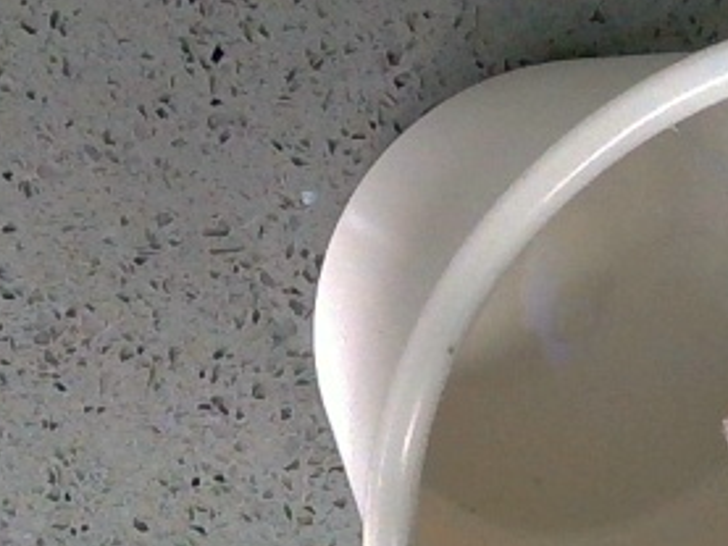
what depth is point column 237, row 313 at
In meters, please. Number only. 0.175
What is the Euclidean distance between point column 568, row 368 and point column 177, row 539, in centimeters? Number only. 7.2
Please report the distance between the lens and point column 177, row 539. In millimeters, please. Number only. 180
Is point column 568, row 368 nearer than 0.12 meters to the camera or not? Nope
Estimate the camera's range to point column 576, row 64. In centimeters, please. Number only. 15.8
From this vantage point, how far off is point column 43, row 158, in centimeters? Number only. 16.5
